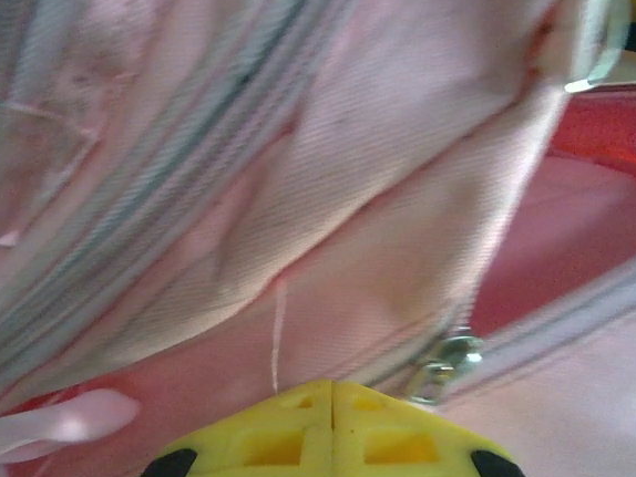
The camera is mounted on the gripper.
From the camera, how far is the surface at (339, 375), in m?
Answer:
It's 0.104 m away.
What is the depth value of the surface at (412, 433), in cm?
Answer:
Around 7.1 cm.
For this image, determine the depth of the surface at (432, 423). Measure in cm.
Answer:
It's about 7.2 cm away.
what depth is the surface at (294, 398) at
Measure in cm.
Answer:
Its depth is about 8.2 cm.
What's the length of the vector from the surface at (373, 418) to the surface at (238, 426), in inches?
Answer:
It comes to 0.9 in.
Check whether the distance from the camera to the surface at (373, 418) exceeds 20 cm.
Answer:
no
